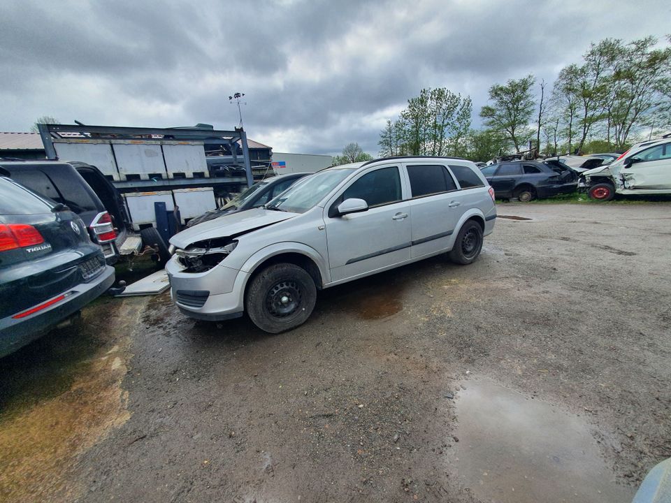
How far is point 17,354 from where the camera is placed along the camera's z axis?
2.66 m

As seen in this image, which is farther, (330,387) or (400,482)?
(330,387)

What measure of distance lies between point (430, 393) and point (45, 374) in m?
3.23

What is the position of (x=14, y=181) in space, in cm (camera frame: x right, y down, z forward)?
(-290, -63, 250)

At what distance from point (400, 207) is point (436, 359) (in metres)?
1.84

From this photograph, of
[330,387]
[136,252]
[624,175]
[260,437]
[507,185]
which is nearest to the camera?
[260,437]

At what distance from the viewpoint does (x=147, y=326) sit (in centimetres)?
326

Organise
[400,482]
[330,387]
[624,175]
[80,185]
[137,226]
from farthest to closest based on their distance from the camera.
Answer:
1. [624,175]
2. [137,226]
3. [80,185]
4. [330,387]
5. [400,482]

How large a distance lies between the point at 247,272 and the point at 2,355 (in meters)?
1.60

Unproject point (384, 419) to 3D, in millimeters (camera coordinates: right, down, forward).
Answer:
(315, 1088, 1796)

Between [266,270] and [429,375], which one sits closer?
[429,375]

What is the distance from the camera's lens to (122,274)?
5035 millimetres

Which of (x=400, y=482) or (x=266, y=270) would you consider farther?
(x=266, y=270)

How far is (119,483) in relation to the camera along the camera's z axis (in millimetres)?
1514

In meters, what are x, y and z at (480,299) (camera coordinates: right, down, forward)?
(1.72, 0.57, 3.29)

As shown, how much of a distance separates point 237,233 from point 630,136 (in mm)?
35164

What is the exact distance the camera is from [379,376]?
218cm

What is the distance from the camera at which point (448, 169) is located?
4.11 metres

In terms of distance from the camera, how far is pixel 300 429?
1.77 metres

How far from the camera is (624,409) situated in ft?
5.70

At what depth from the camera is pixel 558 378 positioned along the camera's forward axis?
203cm

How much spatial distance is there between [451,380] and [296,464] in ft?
4.06

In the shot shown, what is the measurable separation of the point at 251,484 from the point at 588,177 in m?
13.4
